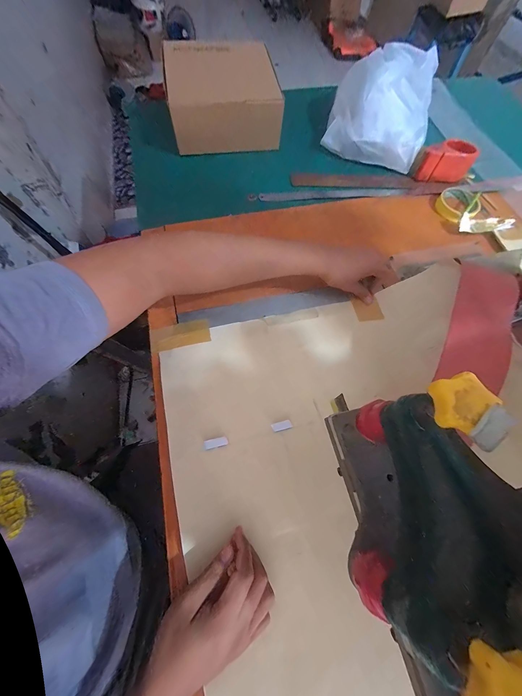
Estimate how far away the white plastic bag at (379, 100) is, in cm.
61.1
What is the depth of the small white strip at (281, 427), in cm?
38.0
